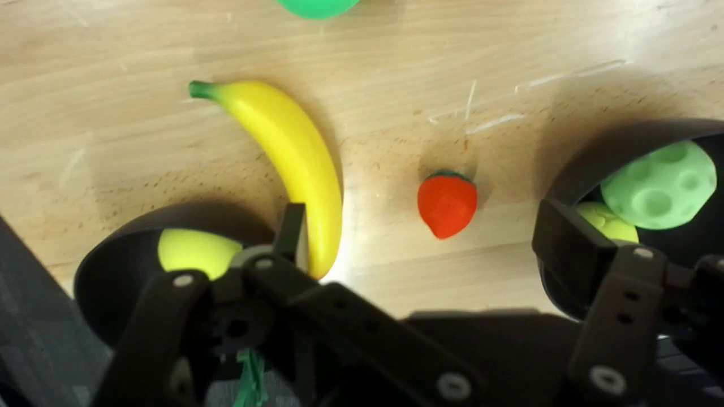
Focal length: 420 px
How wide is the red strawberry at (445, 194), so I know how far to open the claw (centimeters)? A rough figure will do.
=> Best guess: 4 cm.
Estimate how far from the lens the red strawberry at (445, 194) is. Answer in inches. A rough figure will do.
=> 11 in.
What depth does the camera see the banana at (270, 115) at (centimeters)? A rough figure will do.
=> About 26 cm.
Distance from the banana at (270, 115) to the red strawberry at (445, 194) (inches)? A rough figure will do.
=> Best guess: 5 in.
